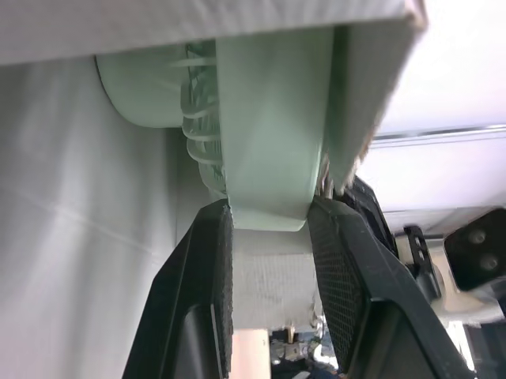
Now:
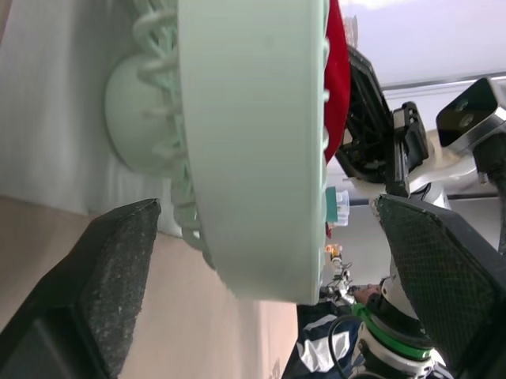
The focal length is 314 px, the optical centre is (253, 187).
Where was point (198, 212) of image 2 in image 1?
moved
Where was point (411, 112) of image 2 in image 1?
[418, 241]
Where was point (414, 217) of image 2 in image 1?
on the gripper
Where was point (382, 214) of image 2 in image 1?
on the gripper
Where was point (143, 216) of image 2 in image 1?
on the gripper
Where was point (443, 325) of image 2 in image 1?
on the gripper
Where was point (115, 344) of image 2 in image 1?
on the gripper
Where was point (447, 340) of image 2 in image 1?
on the gripper
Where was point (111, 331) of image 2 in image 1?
on the gripper
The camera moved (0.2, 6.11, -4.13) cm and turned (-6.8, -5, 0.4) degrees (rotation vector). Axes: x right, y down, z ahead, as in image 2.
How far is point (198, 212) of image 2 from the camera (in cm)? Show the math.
Match in image 1: it moved, so can't triangulate
Estimated depth ≈ 7.3 cm
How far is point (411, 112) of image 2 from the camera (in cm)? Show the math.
Match in image 1: (418, 241)
Lens distortion: small
With the camera's turn undone = (418, 241) rotated by (6.8, 5, -0.4) degrees = (452, 204)
Shift in y = 204 − 112 = 92 px
Pixels from centre = 204 − 187 = 17 px
Depth = (focal length × move down − pixels from centre × move ahead) / shift = (314 × 6.11 − 17 × (-4.13)) / 92 = (1918.54 − (-70.21)) / 92 = 1988.75 / 92 = 21.6 cm
